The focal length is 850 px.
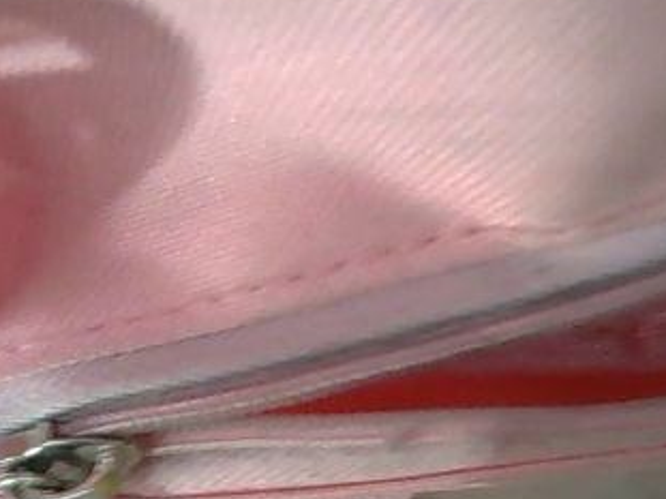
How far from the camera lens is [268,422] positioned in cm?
9.0

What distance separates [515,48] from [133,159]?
0.116 feet

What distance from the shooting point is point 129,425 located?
0.09 metres

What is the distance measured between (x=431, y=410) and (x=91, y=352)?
0.04 metres

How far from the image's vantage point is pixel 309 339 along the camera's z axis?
8.4cm

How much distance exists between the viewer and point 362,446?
0.09 m

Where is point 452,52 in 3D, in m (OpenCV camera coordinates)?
(0.010, -0.017, 0.073)

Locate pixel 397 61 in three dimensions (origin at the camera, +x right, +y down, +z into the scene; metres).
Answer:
(0.006, -0.016, 0.073)

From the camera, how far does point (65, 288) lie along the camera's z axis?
0.08 meters

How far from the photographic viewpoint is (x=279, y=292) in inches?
3.23

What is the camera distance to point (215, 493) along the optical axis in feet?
0.31

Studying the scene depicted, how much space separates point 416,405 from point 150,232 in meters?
0.03

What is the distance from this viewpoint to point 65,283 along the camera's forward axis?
8.4cm

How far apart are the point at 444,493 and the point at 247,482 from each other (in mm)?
47

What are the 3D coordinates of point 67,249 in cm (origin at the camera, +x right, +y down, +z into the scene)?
(-2.5, 0.0, 8.2)

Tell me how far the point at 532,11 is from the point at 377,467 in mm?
50

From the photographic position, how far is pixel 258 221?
81mm
